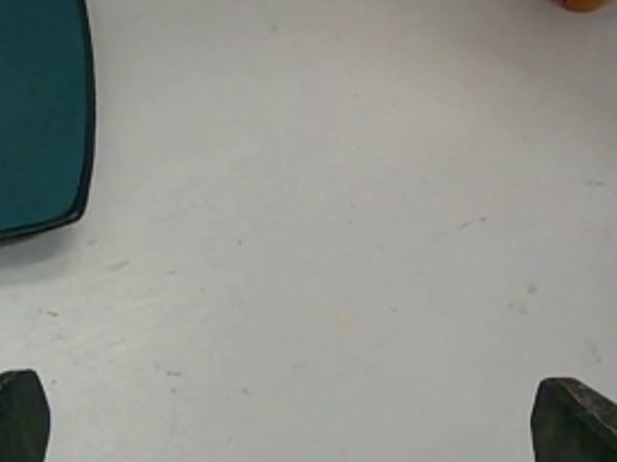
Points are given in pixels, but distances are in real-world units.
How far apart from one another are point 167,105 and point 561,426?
0.337 meters

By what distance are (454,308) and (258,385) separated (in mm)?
124

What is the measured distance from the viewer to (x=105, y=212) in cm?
40.0

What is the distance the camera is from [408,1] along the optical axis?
54.6 cm

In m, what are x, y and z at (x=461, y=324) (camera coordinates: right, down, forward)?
(0.080, 0.049, 0.467)

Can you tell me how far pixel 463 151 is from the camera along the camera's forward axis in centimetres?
51.8

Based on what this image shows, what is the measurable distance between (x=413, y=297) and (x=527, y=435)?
0.308 feet

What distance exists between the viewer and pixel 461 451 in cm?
43.5

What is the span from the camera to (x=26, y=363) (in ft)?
1.172

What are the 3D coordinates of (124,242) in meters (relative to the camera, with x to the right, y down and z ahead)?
(-0.082, 0.005, 0.398)

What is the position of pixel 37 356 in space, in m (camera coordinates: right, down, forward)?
(-0.110, 0.051, 0.360)

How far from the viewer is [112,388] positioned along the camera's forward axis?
0.369 meters

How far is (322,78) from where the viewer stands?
490mm

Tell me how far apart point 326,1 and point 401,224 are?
0.452 feet

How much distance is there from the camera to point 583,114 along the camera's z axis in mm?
582

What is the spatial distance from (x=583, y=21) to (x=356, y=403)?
0.345m

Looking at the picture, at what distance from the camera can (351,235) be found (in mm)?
458

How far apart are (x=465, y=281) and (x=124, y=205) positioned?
187 millimetres
